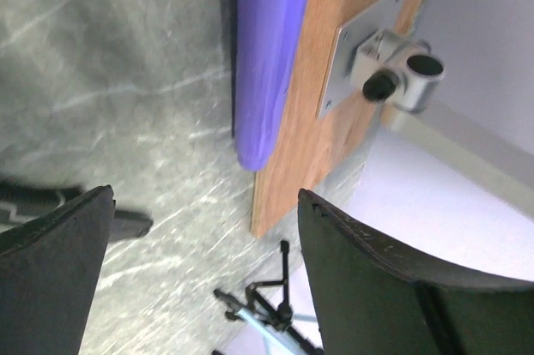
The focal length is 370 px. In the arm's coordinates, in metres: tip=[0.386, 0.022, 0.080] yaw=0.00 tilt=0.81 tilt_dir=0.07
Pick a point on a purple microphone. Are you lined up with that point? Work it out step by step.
Purple microphone: pixel (269, 56)
Spot straight below the gripper: (106, 114)
Offset right in the image ≈ 0.081 m
Offset up in the image ≈ 0.012 m
Image right, in the arm's axes = (cos(yaw), sin(yaw)) = (cos(0.00), sin(0.00)) = (1.000, 0.000)
Image up, in the arm's axes = (-sin(yaw), cos(yaw)) = (0.000, 1.000)
Move = offset right × image right + offset up × image up = 0.081 × (1.000, 0.000) + 0.012 × (0.000, 1.000) = (0.081, 0.012) m
Goal = tip + move = (0.386, 0.022) + (0.081, 0.012) = (0.467, 0.034) m
Length of the move = √(0.081² + 0.012²) = 0.082 m
Lined up (within 0.02 m)? 0.082 ≥ 0.02, so no
